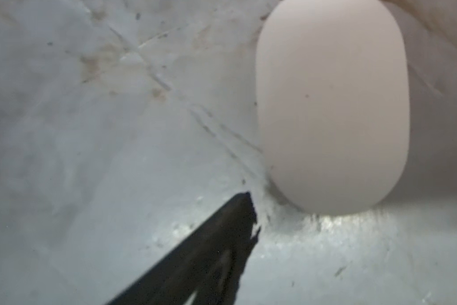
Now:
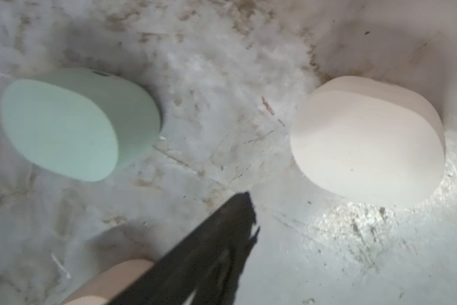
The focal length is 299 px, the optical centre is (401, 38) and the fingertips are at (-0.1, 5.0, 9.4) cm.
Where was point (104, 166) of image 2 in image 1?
out of view
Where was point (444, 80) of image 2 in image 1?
out of view
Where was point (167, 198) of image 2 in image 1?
[17, 38]
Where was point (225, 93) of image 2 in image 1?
out of view
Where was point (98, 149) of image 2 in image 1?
out of view
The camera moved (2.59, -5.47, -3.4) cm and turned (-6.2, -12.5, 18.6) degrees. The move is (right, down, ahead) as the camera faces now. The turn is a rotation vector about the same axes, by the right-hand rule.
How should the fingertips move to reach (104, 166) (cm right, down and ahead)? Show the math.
Same point in image 1: out of view, so can't triangulate
Depth ≈ 12.8 cm
Right of the camera ≈ -12.8 cm
Down from the camera ≈ 5.1 cm
From the fingertips = (right, down, depth) - fingertips = (-12.8, 5.1, 12.8) - (-0.1, 5.0, 9.4) = (-12.7, 0.1, 3.4) cm
If I closed now, would that point be between the fingertips? no
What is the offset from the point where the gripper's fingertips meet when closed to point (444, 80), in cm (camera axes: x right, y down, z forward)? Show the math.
Same point in image 1: out of view, so can't triangulate
Depth ≈ 12.6 cm
Right of the camera = (x - centre x) * depth / focal length = (444 - 401) * 12.6 / 299 = 1.8 cm
Down from the camera = (y - centre y) * depth / focal length = (80 - 38) * 12.6 / 299 = 1.8 cm
From the fingertips = (right, down, depth) - fingertips = (1.8, 1.8, 12.6) - (-0.1, 5.0, 9.4) = (1.9, -3.2, 3.2) cm
If I closed now, would that point be between the fingertips? no
